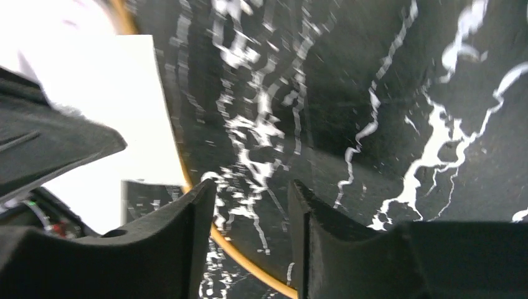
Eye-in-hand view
Input: If the packet at (121, 112) and the tan rubber tubing at (248, 263) got mixed up and traded places, where would the packet at (121, 112) sit relative to the tan rubber tubing at (248, 263) afterward, right or left?
[A] right [B] left
Output: [A] right
Input: Seen from the camera, does reaching the packet at (121, 112) from its left put the hand between the tan rubber tubing at (248, 263) and the packet at (121, 112)?
[A] yes [B] no
Output: [B] no
